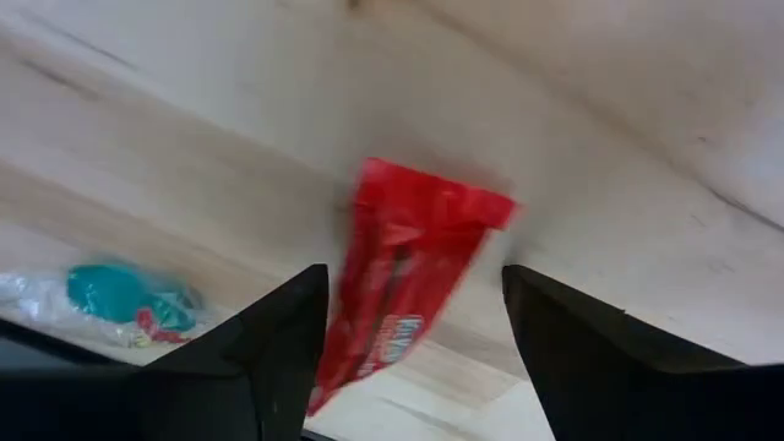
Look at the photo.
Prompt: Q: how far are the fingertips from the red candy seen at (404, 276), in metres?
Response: 0.009 metres in a straight line.

